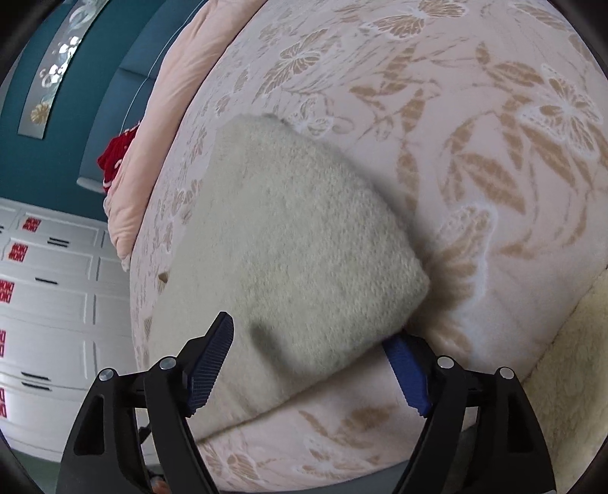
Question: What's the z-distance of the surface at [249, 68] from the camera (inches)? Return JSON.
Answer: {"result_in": 13.5}

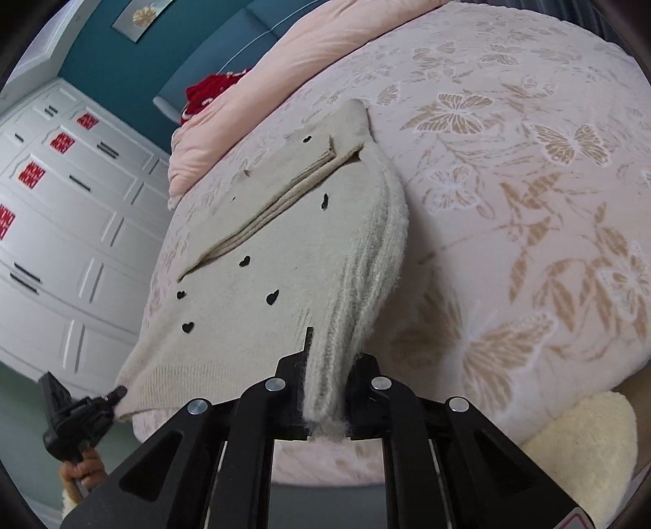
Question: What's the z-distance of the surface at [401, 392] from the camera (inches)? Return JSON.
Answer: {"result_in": 2.9}

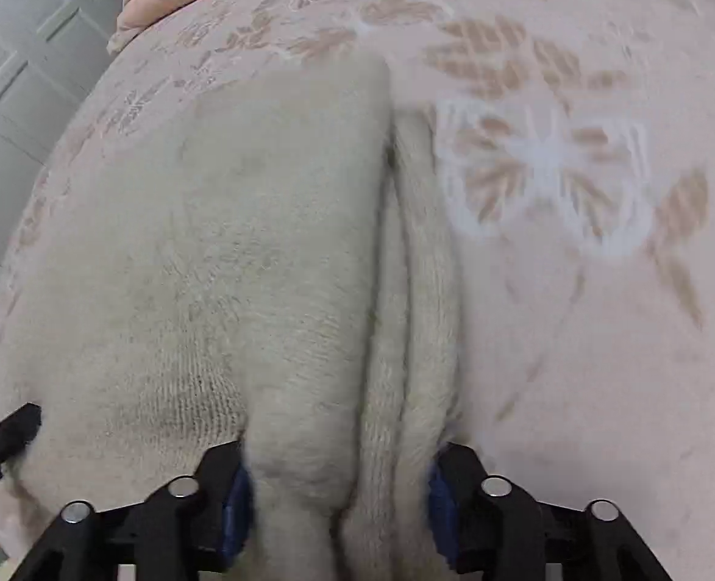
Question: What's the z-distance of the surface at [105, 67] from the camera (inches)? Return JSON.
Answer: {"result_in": 46.2}

